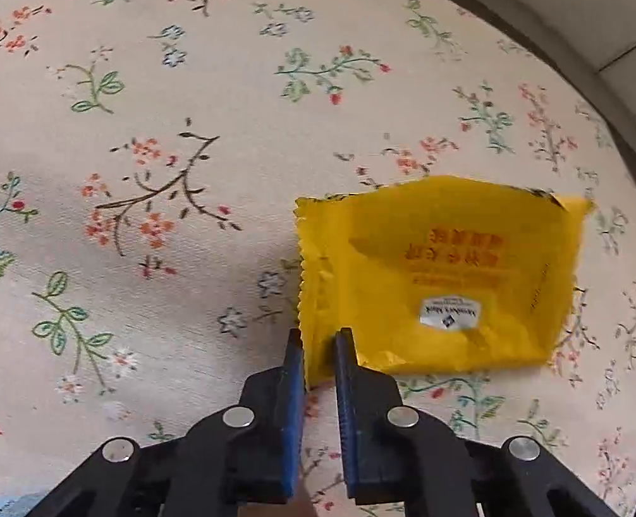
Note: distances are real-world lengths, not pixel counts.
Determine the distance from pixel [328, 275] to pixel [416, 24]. 15.5 centimetres
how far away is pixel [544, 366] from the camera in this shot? 16.2 centimetres
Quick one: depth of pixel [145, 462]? 6.6 centimetres
